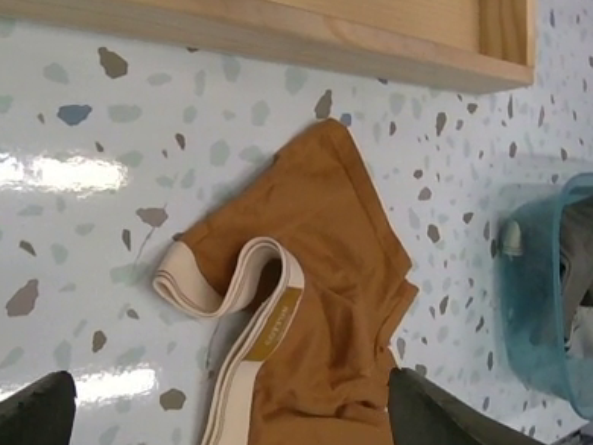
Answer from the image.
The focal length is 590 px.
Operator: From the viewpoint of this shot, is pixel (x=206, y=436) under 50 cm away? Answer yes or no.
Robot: yes
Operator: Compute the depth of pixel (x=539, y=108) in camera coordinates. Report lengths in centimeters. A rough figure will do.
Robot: 71 cm
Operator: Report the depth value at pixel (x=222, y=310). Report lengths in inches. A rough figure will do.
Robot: 14 in
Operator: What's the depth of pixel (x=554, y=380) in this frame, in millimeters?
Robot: 572 mm
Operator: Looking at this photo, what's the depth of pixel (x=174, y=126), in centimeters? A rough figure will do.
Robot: 36 cm
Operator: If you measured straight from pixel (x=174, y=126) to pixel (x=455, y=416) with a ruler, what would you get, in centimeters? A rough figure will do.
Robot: 29 cm
